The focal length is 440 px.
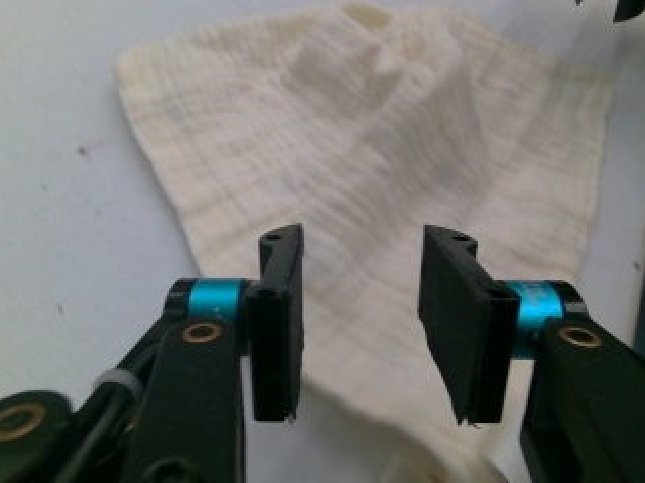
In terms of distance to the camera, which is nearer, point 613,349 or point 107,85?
point 613,349

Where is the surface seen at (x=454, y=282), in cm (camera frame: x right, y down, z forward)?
(2.6, 0.8, 8.7)

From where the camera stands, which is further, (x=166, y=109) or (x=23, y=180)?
(x=166, y=109)

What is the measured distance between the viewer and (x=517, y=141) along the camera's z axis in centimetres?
25.2

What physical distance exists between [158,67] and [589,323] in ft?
0.812

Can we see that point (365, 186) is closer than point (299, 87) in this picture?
Yes

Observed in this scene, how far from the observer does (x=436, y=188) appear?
221mm

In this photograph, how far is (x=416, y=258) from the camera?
0.199 metres

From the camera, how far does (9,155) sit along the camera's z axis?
0.213 metres

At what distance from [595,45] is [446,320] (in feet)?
1.095

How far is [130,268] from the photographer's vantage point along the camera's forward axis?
7.21 inches

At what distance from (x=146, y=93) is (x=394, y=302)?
172mm

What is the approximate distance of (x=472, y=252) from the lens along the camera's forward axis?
0.319 feet

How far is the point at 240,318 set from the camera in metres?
0.080

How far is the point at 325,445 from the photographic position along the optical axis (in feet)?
0.495

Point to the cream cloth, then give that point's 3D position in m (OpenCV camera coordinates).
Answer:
(377, 159), at (0.027, -0.040, 0.215)

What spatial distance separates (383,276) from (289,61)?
142 mm

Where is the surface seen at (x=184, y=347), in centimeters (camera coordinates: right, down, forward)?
(-2.1, 1.6, 6.6)
